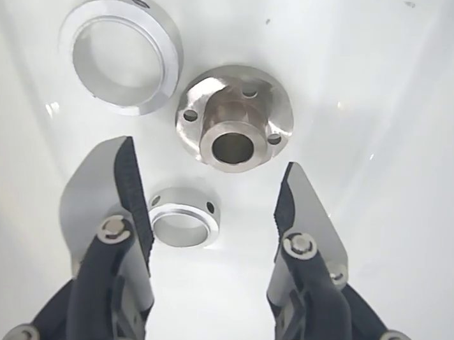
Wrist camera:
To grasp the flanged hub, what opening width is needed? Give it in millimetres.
About 56 mm across.
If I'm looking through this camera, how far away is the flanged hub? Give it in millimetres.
The flanged hub sits about 126 mm away.
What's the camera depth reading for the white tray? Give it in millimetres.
I'd say 116 mm.
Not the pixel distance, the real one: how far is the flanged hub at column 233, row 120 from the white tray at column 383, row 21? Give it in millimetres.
Around 69 mm, point to point.
